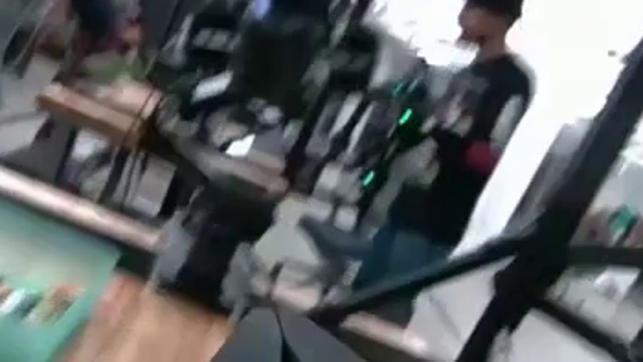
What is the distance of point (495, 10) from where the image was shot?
7.006ft

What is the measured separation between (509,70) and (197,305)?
1588mm

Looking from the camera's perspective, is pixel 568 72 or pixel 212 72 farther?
pixel 568 72

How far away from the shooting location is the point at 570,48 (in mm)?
3774

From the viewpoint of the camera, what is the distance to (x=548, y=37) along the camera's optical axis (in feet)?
12.350

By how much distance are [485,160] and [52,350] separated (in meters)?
1.690

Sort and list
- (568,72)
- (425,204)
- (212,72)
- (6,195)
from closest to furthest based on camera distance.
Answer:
(212,72) → (6,195) → (425,204) → (568,72)

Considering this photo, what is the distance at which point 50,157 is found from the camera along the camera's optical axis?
66.29 inches

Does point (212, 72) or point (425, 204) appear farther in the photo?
point (425, 204)

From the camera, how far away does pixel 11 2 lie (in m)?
3.171

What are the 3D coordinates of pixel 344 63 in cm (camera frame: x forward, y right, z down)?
(58.8, 1.9, -11.0)

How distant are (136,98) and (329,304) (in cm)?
141.6

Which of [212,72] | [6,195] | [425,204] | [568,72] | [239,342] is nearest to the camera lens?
[239,342]

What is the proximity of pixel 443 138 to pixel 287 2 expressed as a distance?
1.424 metres

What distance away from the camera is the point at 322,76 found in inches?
23.21

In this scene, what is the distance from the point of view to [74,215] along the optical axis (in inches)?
29.14

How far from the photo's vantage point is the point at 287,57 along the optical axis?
57.4 centimetres

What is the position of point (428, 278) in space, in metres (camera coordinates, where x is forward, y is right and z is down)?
(0.742, 0.127, 0.120)

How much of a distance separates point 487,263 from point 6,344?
0.549 meters

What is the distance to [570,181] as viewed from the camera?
71.6cm

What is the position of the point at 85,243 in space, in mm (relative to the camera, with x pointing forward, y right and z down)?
(580, -242, 63)

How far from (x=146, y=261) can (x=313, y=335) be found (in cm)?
67.1

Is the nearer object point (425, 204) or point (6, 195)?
point (6, 195)
